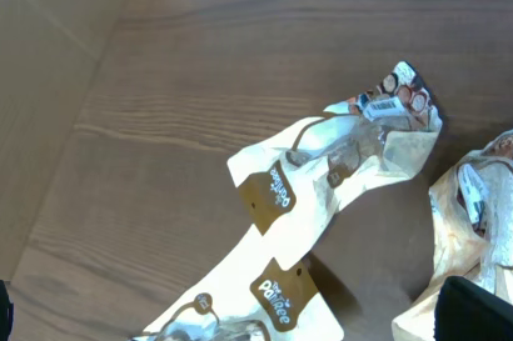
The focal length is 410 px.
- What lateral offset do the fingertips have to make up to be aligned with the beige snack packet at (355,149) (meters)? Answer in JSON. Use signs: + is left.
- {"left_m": -0.15}
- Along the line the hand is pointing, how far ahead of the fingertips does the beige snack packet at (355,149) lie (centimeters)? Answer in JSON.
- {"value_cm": 30}
